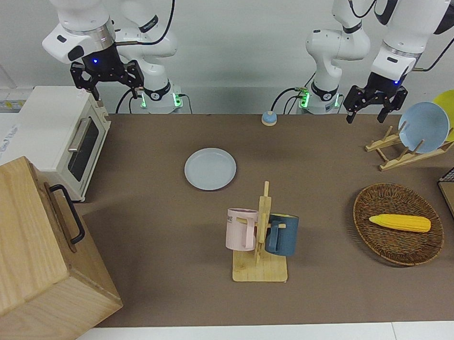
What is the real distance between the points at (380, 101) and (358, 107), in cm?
5.6
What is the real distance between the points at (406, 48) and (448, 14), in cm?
13.0
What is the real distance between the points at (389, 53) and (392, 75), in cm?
5.5
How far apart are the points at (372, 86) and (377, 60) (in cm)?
8.7
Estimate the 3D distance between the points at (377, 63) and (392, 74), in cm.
4.0
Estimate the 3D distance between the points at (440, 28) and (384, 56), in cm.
16.3
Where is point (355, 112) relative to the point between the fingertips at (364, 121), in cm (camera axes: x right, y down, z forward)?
-4.2, -1.6, -4.6
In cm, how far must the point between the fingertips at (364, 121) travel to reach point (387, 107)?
7.0
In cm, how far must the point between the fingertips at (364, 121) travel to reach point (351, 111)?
7.1
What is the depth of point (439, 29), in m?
0.66
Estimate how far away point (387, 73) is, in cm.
60.9
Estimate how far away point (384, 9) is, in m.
0.63
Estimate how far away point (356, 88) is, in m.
0.71
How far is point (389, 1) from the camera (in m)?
0.61
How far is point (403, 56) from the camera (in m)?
0.61
